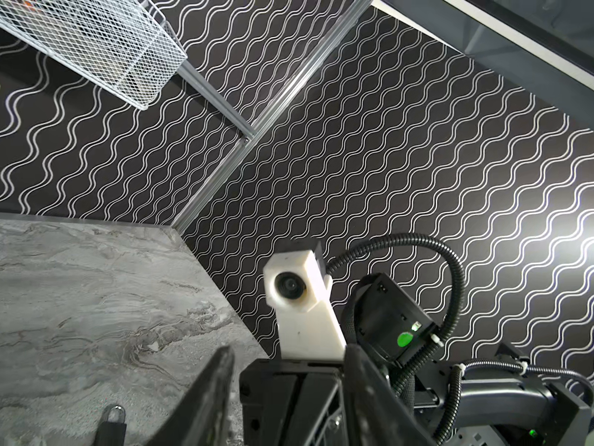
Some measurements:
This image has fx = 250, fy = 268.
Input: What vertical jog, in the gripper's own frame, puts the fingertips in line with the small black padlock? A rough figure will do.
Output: Down by 295 mm
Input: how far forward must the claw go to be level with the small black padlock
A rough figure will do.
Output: ~111 mm
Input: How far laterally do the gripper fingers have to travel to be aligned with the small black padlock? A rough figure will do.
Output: Left by 228 mm
